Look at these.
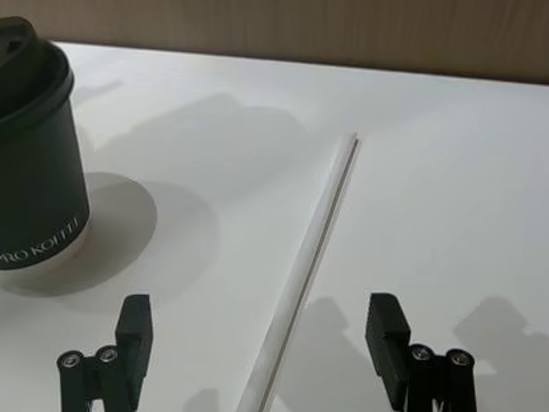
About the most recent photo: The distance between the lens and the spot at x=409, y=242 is 0.273m.
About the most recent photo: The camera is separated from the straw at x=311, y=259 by 0.264m.
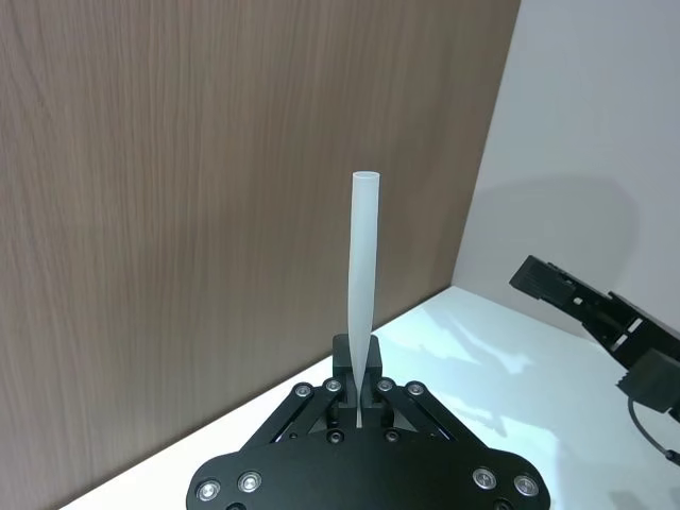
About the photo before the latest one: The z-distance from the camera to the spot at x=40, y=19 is 0.448m.
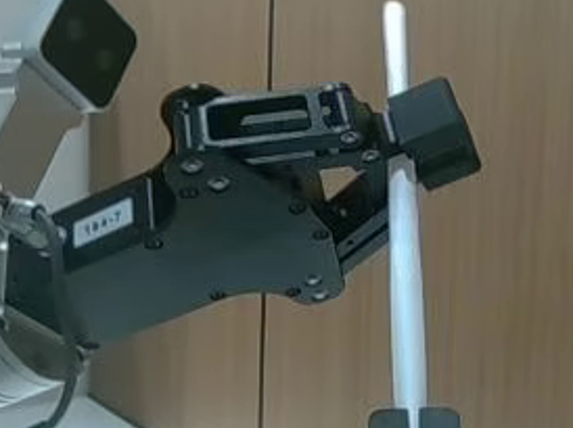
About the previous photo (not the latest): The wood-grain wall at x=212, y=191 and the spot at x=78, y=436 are 0.216m apart.
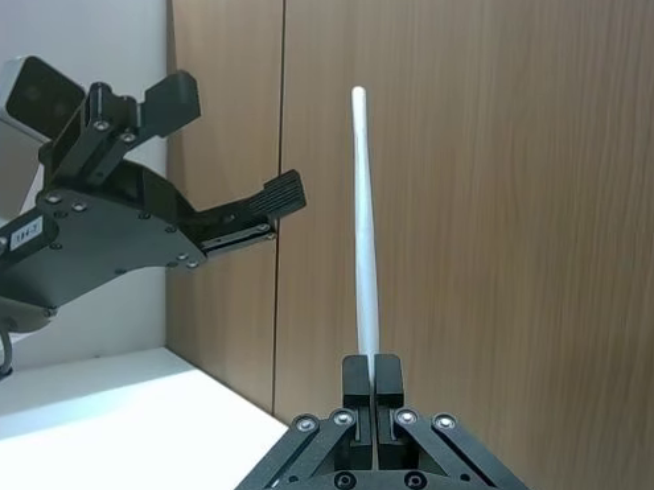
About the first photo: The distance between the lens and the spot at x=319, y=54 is 0.406m.
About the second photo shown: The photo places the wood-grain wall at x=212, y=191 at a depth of 0.336m.
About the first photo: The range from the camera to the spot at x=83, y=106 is 0.375m.
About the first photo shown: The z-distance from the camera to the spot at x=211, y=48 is 0.427m.
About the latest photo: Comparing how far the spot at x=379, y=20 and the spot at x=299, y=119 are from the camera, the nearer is the spot at x=379, y=20.
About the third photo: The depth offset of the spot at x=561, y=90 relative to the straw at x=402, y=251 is 0.246m.
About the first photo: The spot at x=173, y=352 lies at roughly 0.226m from the camera.
